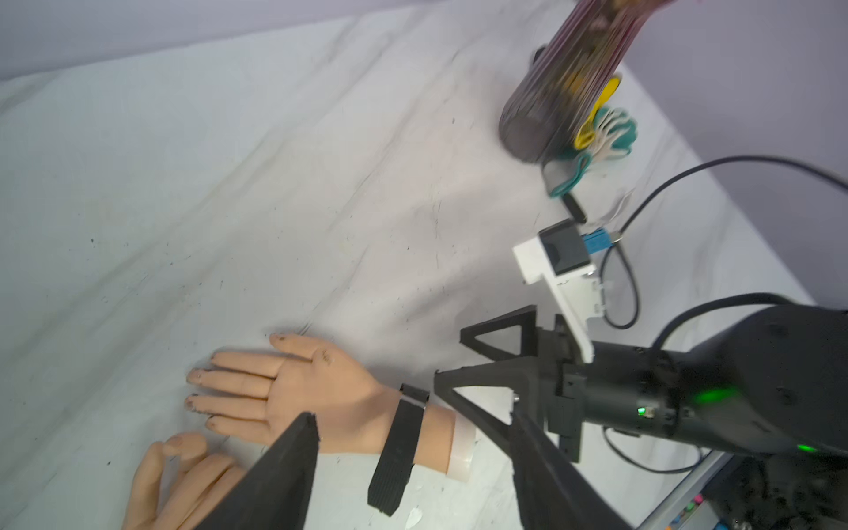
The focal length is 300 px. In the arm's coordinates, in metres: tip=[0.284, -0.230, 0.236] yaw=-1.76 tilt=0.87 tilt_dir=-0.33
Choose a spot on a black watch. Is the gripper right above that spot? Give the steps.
Black watch: at (393, 471)
Spot straight below the gripper: (384, 406)
Gap right in the picture ≈ 0.004 m
Gap up in the picture ≈ -0.034 m
Picture right, in the arm's axes = (cos(yaw), sin(yaw)) = (cos(-1.76), sin(-1.76)) = (-0.188, -0.982)
Picture up, in the arm's axes = (-sin(yaw), cos(yaw)) = (0.982, -0.188)
Move = gap right × picture right + gap up × picture up = 0.004 × (-0.188, -0.982) + (-0.034) × (0.982, -0.188) = (-0.034, 0.002) m
Goal = tip + move = (0.284, -0.230) + (-0.034, 0.002) = (0.250, -0.228) m
Distance to move = √((-0.034)² + 0.002²) = 0.034 m
Lined up (within 0.02 m)? 0.034 ≥ 0.02, so no
